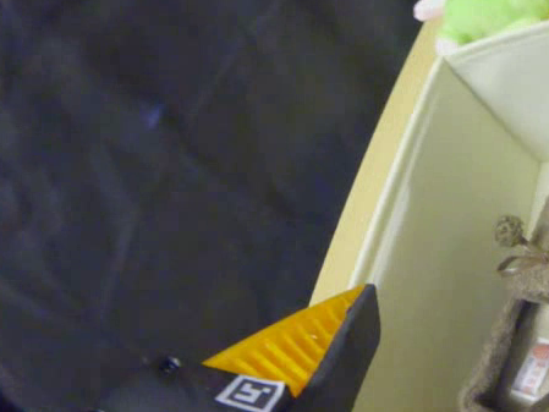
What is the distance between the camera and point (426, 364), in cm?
Approximately 23.4 cm.
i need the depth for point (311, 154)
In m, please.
Approximately 0.677 m.
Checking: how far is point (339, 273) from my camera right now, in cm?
Approximately 56.2 cm.
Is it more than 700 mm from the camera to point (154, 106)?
No.
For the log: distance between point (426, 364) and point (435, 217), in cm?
Approximately 11.5 cm.
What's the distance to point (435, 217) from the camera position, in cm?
Approximately 23.8 cm.
